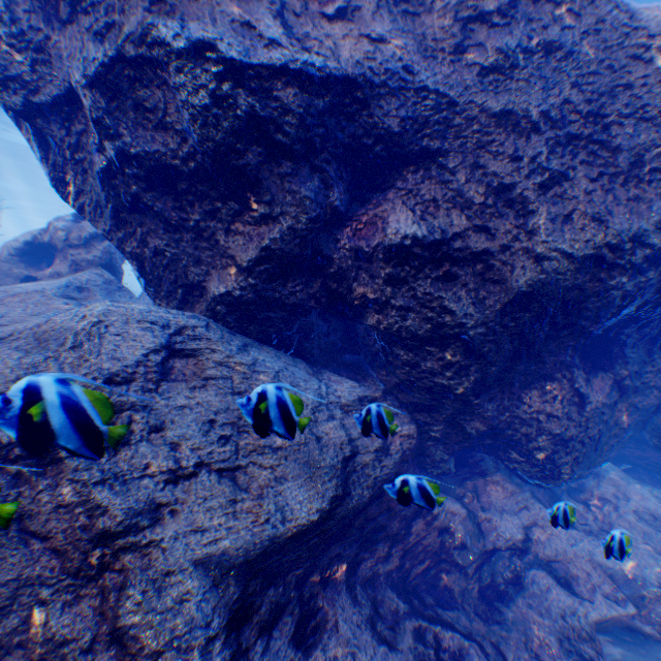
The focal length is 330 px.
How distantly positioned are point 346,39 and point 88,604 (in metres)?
5.26

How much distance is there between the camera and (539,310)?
3518 mm

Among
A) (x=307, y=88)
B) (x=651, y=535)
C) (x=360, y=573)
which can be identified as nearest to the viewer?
(x=307, y=88)

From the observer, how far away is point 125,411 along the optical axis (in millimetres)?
2844

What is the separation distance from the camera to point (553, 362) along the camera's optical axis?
413 centimetres

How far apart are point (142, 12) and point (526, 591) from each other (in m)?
7.86

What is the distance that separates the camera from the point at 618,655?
161 inches

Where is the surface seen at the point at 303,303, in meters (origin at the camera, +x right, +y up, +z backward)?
(-0.31, 0.31, -3.76)

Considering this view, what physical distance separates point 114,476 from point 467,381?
11.8 feet

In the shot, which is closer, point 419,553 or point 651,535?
point 419,553

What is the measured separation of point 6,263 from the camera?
20.3 feet

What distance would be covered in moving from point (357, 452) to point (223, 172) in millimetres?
3233

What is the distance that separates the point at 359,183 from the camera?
363cm

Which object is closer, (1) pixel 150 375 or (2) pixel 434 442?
(1) pixel 150 375

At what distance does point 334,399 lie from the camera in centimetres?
399

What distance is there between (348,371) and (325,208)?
2383 millimetres

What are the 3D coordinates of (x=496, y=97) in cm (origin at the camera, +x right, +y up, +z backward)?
(160, 224, -318)

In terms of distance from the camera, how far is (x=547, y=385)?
4.31 metres

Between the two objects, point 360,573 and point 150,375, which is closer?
point 150,375

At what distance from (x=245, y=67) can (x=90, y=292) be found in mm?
4119

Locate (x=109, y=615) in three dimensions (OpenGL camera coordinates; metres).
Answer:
(-1.65, -2.13, -2.47)

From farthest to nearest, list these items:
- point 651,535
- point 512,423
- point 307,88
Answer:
point 651,535
point 512,423
point 307,88

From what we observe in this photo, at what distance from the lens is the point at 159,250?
11.8ft
